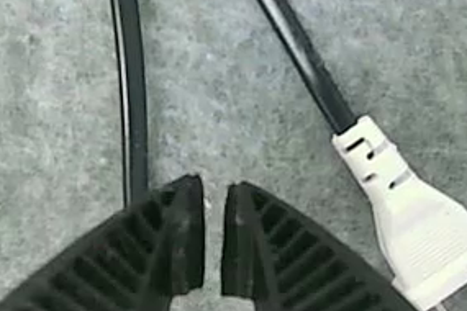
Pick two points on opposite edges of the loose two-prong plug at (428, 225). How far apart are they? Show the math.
Physical size ≈ 1.8 cm
Edge pixels: (390, 264), (454, 200)
Apparent size = √((454 − 390)² + (264 − 200)²) = 91 px
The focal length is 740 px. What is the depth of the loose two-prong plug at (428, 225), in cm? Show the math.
Depth = focal length × physical size ÷ apparent size = 740 × 1.8 ÷ 91 = 14.6 cm
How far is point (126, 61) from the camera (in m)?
0.149
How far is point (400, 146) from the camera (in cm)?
16.0
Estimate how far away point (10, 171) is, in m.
0.153
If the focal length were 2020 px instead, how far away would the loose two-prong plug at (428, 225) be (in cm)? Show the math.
Depth = focal length × physical size ÷ apparent size = 2020 × 1.8 ÷ 91 = 40.0 cm
